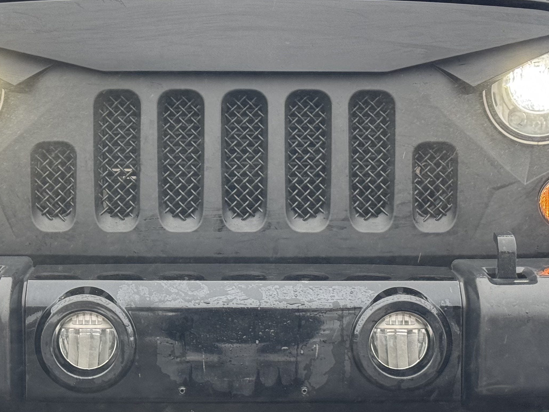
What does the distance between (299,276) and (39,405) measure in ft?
1.84

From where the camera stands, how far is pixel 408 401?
219cm

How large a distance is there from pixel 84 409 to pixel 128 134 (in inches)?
21.9

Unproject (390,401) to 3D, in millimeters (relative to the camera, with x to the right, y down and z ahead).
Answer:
(216, 363, 2185)

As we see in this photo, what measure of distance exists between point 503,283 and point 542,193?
1.01 feet

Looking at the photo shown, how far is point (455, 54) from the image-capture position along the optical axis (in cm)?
237

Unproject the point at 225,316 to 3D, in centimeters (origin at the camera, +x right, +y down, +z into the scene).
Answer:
(-9, 20, 213)

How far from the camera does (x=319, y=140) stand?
2.40 meters

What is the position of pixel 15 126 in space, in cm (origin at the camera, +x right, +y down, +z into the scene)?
(-52, -16, 236)

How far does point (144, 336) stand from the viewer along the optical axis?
2.13 metres

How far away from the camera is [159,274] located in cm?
231

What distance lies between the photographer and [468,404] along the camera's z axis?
2.19 meters

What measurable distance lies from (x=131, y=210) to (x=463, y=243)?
2.21 ft

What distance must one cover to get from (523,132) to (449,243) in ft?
0.90

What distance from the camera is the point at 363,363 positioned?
213cm

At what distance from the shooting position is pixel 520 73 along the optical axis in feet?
7.91

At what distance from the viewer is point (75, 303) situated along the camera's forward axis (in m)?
2.12

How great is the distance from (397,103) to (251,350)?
60cm
